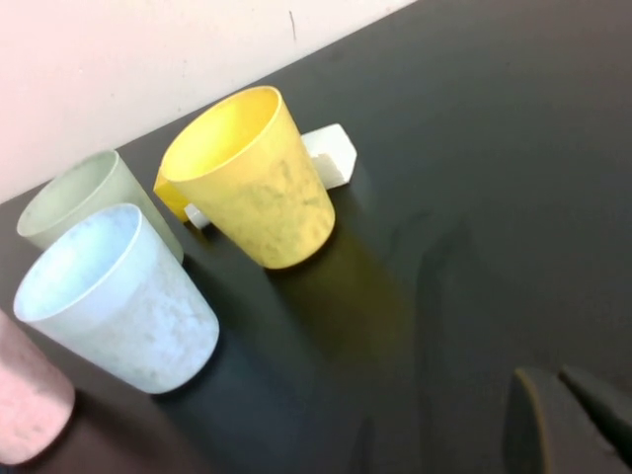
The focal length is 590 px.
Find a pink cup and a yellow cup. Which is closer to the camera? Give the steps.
Pink cup: at (36, 392), depth ≈ 33.8 cm
Yellow cup: at (240, 163), depth ≈ 30.0 cm
Depths: 30.0 < 33.8
Answer: yellow cup
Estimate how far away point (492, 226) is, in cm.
28.8
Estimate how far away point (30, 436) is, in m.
0.33
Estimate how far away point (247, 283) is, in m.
0.36
